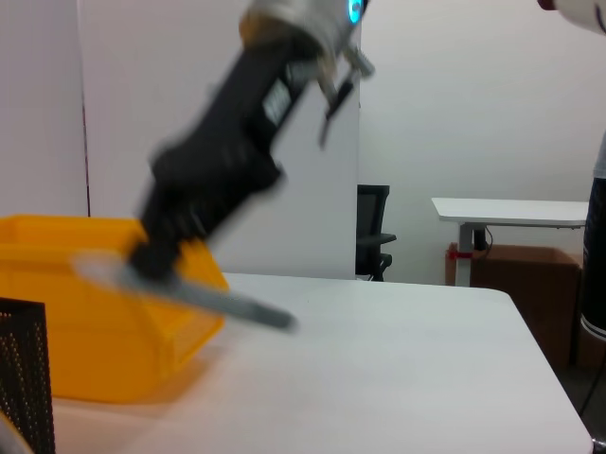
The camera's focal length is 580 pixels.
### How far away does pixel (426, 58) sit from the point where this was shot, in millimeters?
2643 mm.

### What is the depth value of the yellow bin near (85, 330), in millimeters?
420 mm.

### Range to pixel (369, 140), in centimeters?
275.7 cm.

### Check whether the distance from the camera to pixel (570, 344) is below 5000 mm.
Yes.

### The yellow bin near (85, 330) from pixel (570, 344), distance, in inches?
88.5 in.

